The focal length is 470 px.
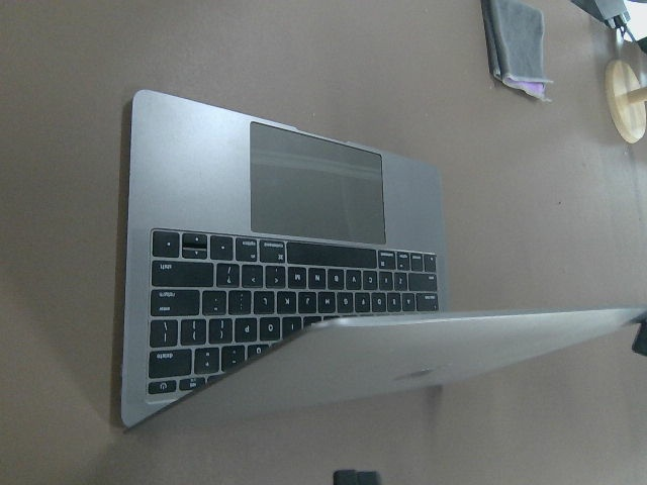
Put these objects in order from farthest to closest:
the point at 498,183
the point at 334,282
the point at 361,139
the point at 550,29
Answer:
the point at 550,29, the point at 498,183, the point at 361,139, the point at 334,282

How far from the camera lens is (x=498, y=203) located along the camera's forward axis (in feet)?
1.842

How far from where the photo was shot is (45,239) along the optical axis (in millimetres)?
270

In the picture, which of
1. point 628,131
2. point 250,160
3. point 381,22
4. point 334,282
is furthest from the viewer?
point 628,131

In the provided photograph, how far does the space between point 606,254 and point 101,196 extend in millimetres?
721

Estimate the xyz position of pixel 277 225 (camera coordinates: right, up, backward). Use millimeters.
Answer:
(-35, 15, -357)

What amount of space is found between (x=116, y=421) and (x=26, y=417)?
0.156 ft

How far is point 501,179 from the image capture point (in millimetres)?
573

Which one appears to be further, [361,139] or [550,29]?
[550,29]

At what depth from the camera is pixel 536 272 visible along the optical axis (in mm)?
592

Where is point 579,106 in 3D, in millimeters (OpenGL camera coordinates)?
(401, 218, -735)

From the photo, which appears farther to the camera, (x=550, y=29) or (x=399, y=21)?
(x=550, y=29)

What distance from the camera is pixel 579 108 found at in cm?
73.5

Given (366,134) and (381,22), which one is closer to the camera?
(366,134)

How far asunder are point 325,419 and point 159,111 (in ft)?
0.850

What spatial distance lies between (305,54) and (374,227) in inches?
6.41

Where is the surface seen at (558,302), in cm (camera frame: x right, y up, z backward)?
(30.8, -7.5, -61.8)

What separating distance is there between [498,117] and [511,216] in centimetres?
12.5

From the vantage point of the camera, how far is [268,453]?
0.339 m

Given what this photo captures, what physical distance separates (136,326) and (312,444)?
166 mm

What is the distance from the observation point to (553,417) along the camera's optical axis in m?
0.575

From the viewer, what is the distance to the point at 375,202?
1.391 feet

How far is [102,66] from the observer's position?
0.992 ft
